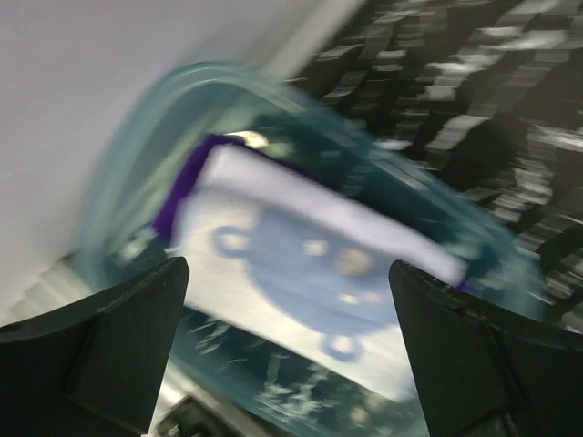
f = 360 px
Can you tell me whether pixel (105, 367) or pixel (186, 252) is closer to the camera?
pixel (105, 367)
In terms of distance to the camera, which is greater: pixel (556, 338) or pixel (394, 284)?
pixel (394, 284)
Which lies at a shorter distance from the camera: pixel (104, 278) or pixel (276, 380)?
pixel (104, 278)
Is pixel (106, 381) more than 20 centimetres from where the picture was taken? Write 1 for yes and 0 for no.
0
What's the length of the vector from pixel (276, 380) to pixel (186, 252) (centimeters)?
around 19.4 centimetres
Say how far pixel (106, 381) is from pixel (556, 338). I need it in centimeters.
around 10.1 centimetres
